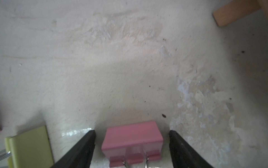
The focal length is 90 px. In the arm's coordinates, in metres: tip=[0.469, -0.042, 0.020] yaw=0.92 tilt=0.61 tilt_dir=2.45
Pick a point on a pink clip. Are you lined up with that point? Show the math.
Pink clip: pixel (132, 138)
Where the gripper would land, going straight down: (132, 137)
Offset right in the image ≈ 0.000 m
Offset up in the image ≈ 0.004 m
Image right, in the arm's axes = (cos(yaw), sin(yaw)) = (cos(0.92), sin(0.92)) = (0.606, 0.796)
Image up, in the arm's axes = (-sin(yaw), cos(yaw)) = (-0.796, 0.606)
Move = offset right * image right + offset up * image up = 0.000 * (0.606, 0.796) + 0.004 * (-0.796, 0.606) = (-0.003, 0.002) m
Target = tip + move = (0.469, -0.042) + (-0.003, 0.002) = (0.466, -0.040) m
Length of the move = sqrt((-0.003)^2 + 0.002^2) = 0.004 m
Lined up (within 0.02 m)? 0.004 < 0.02, so yes
